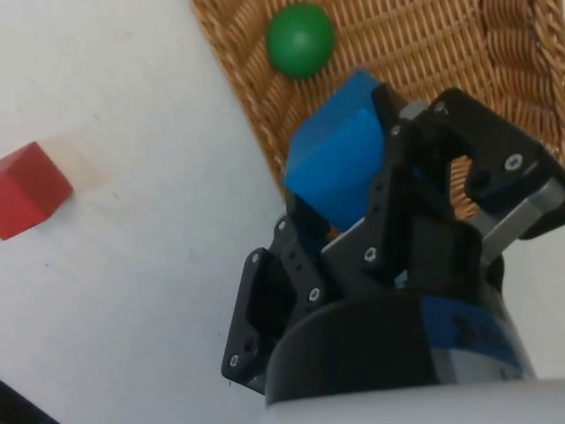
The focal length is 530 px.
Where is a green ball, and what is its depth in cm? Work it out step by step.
Pixel: (301, 41)
Opposite edges: (267, 40), (334, 40)
Span in pixels = 334 - 267 = 67 px
True span ≈ 4.0 cm
Distance = focal length · true span / span in pixels = 530 · 4.0 / 67 = 31.6 cm
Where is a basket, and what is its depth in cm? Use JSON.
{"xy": [495, 49], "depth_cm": 34.9}
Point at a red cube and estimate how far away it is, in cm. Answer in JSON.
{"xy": [33, 187], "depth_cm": 41.2}
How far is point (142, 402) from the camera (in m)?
0.612
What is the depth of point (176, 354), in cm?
56.4
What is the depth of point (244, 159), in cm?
42.8
